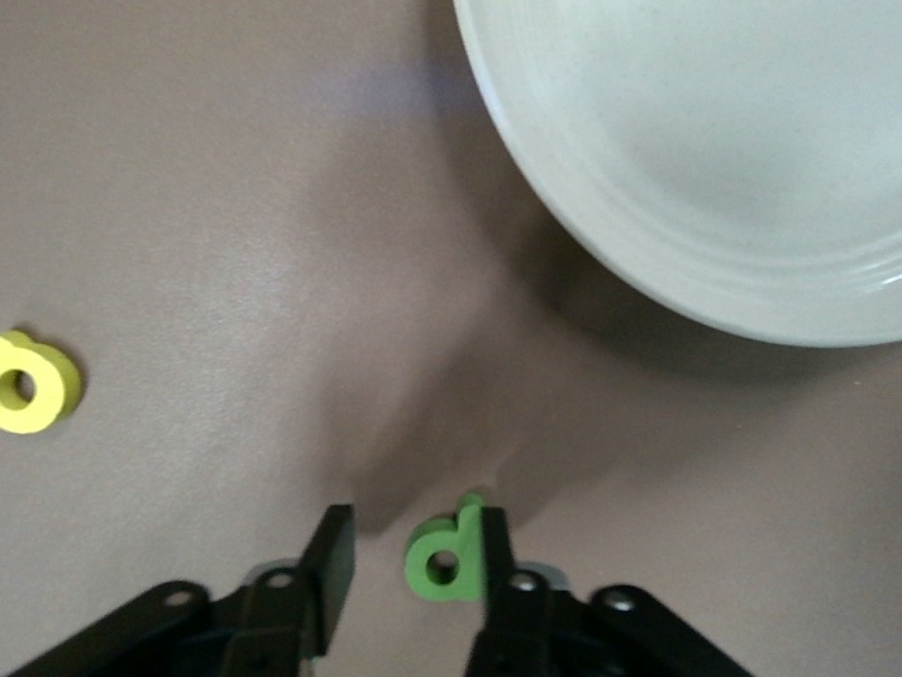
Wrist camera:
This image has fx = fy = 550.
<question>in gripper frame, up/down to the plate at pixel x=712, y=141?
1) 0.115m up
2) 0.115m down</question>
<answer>1</answer>
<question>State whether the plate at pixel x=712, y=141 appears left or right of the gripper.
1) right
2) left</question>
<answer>1</answer>
